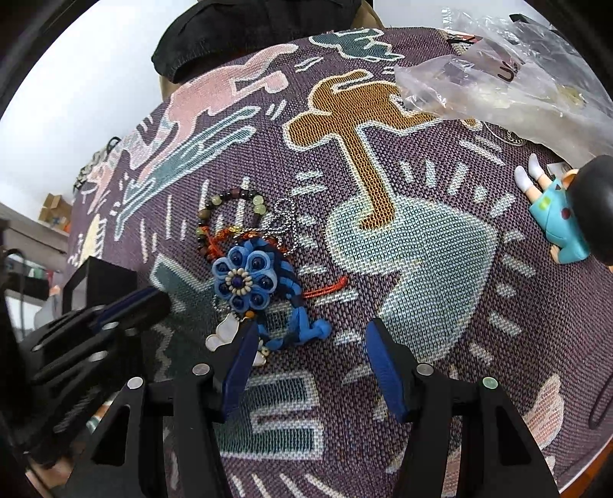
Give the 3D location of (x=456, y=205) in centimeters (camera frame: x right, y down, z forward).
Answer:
(9.6, -3.8, 13.0)

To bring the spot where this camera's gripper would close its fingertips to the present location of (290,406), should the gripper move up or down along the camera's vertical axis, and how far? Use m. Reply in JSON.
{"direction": "down", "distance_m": 0.050}

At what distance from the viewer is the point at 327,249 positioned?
14.6cm

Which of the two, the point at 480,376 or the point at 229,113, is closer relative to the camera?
the point at 480,376

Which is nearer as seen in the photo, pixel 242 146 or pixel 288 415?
pixel 288 415

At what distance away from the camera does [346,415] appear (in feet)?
0.374

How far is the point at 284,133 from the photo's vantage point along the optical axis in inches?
7.30

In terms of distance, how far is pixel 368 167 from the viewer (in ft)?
0.506

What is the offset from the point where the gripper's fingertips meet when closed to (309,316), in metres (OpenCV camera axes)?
(-0.002, -0.005, 0.009)

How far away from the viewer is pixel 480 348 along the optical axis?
10.4 cm

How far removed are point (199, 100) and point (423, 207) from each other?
1.056 feet

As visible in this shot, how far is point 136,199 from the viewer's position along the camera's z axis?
0.762 feet

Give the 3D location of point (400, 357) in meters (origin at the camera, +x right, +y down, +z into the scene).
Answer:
(0.034, 0.036, 0.081)

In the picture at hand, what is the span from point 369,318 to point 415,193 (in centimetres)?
8.6

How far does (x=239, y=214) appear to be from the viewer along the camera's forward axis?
17.3 centimetres

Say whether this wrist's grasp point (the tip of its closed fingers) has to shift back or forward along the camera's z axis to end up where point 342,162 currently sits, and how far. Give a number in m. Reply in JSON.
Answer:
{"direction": "forward", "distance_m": 0.032}

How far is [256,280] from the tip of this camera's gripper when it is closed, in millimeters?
42

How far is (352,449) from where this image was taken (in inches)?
4.01

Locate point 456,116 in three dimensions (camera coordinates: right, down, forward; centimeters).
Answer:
(10.5, -10.5, 12.0)

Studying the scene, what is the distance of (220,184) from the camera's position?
19.0cm

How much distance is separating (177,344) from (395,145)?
0.227 metres

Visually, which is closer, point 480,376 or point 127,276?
point 480,376

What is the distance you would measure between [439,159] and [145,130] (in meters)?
0.411

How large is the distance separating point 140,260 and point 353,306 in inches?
8.27

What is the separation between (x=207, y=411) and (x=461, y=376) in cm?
12.7

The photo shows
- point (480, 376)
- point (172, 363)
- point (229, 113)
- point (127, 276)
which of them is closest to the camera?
point (480, 376)

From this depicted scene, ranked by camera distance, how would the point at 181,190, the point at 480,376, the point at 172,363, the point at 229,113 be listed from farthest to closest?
the point at 229,113 → the point at 181,190 → the point at 172,363 → the point at 480,376
